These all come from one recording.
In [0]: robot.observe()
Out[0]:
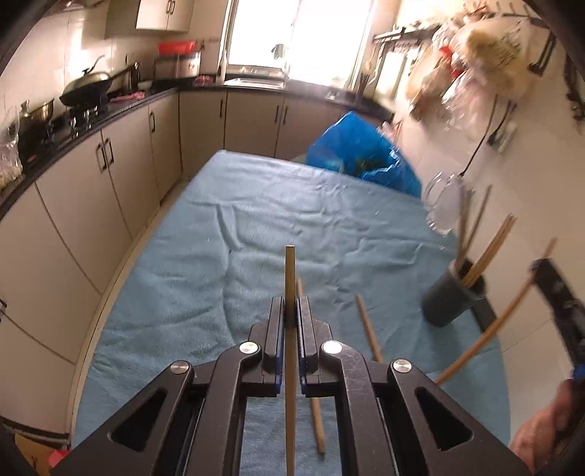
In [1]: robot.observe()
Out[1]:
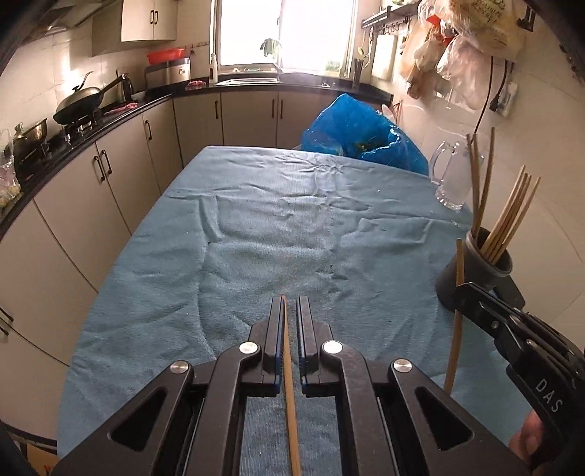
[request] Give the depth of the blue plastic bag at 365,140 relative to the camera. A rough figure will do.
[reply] 29 inches.
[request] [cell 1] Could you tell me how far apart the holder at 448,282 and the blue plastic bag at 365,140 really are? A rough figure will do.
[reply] 26 inches.
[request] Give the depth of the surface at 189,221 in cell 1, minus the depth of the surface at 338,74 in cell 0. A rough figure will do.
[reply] -46 inches.
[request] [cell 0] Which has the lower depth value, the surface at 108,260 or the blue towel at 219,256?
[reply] The blue towel at 219,256.
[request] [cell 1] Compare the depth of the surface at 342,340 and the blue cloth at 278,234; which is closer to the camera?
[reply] The surface at 342,340.
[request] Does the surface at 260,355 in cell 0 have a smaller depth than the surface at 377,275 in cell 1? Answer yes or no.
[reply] Yes.
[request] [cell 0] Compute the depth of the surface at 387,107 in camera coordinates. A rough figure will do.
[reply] 50 inches.
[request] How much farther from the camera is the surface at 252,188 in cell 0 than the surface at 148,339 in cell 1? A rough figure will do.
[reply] 10 inches.
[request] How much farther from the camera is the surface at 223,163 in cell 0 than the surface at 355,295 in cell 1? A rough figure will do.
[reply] 10 inches.
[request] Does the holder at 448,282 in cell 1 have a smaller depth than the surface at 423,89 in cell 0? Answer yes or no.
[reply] Yes.
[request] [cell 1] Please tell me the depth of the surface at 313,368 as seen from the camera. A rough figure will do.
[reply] 3 inches.
